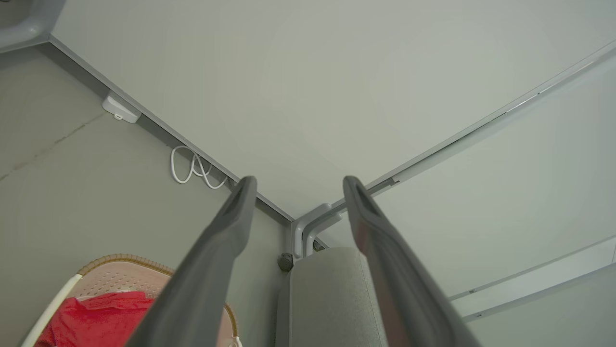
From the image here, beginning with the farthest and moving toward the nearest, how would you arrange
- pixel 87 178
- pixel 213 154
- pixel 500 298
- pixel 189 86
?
pixel 500 298 > pixel 213 154 > pixel 189 86 > pixel 87 178

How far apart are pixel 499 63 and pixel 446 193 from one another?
48.1cm

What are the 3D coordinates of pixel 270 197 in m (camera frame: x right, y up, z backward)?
(-0.142, -0.119, -0.895)

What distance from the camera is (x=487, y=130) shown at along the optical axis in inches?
29.66

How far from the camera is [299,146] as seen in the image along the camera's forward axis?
0.760m

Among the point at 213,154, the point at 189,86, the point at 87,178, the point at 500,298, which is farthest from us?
the point at 500,298

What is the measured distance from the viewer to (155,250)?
0.558m

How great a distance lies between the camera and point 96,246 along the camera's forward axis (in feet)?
1.529

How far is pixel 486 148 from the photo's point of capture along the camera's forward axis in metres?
0.789

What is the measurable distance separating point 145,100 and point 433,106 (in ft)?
2.721

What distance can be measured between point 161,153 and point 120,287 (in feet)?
1.377

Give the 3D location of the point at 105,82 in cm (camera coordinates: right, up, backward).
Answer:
(-54.3, 22.5, -60.8)

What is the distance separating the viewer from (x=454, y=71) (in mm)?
636

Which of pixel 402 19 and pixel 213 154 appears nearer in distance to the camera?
pixel 402 19

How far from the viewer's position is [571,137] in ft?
2.510

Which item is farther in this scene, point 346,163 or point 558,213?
point 558,213

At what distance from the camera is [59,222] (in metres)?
0.436

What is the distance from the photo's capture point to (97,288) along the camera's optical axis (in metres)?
0.391

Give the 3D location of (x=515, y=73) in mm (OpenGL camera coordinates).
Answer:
(583, 263, -642)

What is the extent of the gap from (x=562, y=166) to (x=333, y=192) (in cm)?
86.7

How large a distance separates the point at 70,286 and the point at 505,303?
174.4cm

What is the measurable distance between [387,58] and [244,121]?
43.3 centimetres

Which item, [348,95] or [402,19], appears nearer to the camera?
[402,19]
